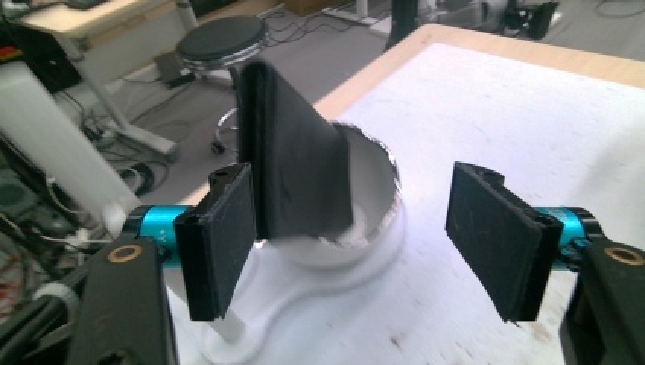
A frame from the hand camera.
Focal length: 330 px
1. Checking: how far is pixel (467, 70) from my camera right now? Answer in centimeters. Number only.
53.2
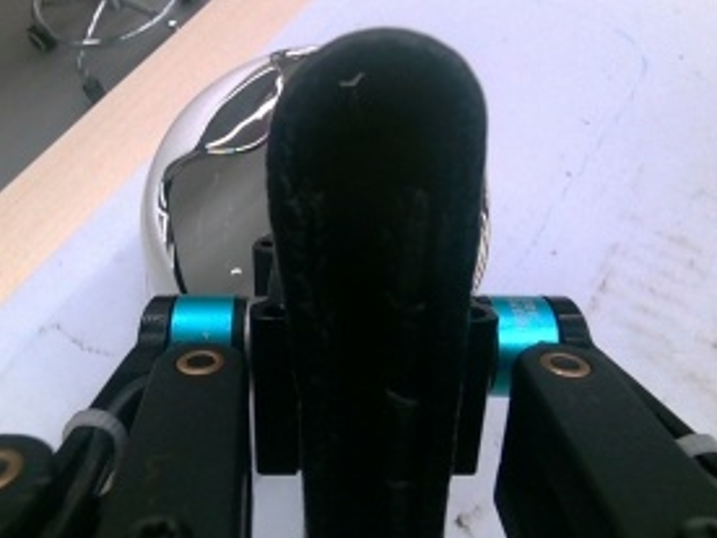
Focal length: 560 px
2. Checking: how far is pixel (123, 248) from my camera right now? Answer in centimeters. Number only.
28.8
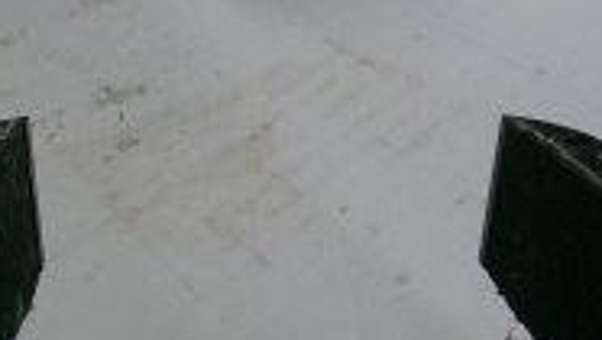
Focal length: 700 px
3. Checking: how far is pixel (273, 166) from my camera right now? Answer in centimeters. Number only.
24.5
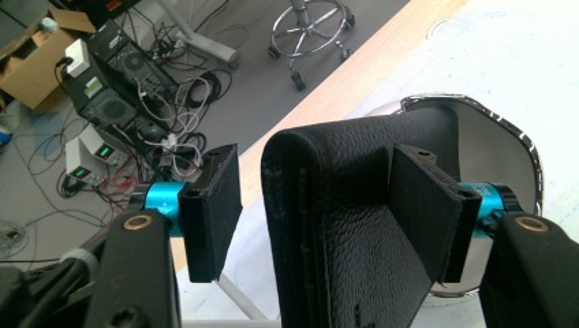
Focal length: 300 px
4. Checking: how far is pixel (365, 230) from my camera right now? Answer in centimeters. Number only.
9.9
